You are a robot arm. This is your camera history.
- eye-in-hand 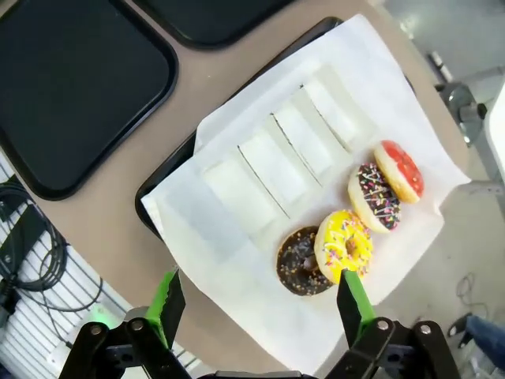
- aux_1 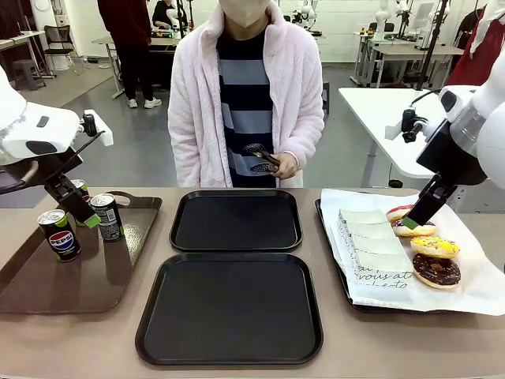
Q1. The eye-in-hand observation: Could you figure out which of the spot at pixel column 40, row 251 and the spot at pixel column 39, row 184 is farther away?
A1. the spot at pixel column 40, row 251

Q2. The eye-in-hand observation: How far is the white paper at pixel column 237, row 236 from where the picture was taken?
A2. 11.9 inches

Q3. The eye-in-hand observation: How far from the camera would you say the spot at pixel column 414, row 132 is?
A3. 12.4 inches

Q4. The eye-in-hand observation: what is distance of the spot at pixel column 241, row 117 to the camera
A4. 10.7 inches

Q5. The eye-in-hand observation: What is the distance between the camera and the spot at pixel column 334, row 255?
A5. 11.2 inches

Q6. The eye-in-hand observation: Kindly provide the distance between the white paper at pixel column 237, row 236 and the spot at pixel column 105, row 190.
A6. 5.9 inches

